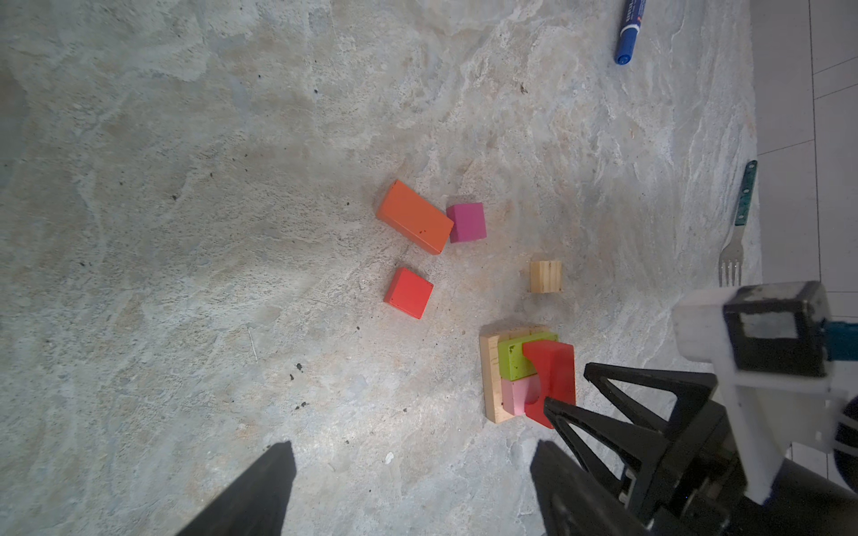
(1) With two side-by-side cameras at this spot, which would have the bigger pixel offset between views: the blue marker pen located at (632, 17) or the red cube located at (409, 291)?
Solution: the red cube
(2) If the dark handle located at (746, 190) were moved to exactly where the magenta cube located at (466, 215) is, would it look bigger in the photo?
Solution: yes
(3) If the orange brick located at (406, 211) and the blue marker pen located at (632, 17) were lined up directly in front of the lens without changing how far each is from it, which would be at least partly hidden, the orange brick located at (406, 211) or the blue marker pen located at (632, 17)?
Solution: the blue marker pen
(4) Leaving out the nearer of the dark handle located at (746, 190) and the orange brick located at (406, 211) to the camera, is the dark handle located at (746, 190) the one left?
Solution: yes
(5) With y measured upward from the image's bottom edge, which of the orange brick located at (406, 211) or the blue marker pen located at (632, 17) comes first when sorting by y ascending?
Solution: the orange brick
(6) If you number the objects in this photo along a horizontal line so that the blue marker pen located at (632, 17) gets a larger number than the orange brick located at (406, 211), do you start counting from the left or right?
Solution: left
